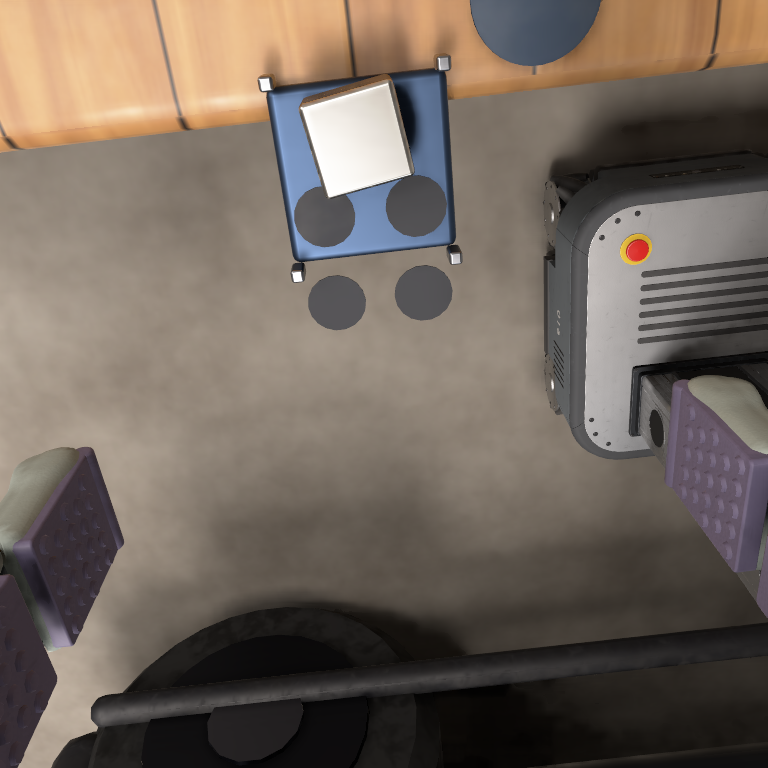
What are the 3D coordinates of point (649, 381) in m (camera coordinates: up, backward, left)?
(0.004, -1.141, -0.416)

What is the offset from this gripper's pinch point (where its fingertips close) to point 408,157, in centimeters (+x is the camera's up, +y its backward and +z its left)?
(13.3, -24.1, -1.2)

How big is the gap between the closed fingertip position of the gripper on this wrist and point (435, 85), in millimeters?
314

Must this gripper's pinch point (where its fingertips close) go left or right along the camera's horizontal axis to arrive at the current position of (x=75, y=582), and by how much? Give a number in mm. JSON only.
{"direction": "left", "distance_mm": 52}

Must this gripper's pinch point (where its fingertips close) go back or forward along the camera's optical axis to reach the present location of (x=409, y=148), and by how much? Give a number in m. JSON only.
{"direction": "forward", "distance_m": 0.241}

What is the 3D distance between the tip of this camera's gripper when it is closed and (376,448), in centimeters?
137.7

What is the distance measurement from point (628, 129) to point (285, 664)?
1198 mm

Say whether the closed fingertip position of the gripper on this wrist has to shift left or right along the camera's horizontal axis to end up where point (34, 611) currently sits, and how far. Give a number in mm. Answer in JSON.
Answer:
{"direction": "left", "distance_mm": 56}

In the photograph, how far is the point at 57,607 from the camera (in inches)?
4.54

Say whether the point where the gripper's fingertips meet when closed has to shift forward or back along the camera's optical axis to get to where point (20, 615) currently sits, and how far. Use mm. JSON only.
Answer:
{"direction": "back", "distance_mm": 35}

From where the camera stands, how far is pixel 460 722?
190.5 centimetres

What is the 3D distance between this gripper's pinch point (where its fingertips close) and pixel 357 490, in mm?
1435

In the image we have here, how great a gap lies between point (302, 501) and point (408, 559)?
0.936 ft

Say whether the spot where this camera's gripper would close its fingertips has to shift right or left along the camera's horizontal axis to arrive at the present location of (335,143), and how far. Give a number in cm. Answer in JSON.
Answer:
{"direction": "left", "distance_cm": 2.6}

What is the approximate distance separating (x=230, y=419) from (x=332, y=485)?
0.260m

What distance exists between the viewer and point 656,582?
1.713 metres

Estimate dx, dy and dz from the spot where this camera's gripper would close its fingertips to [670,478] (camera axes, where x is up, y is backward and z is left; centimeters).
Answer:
(-0.3, 0.0, -5.4)

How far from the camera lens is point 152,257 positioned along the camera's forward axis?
1.307 meters

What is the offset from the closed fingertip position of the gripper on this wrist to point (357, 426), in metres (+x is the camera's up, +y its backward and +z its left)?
(-0.072, -1.346, 0.055)

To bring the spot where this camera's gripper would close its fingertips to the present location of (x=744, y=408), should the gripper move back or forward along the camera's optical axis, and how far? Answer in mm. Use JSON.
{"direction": "back", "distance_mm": 19}
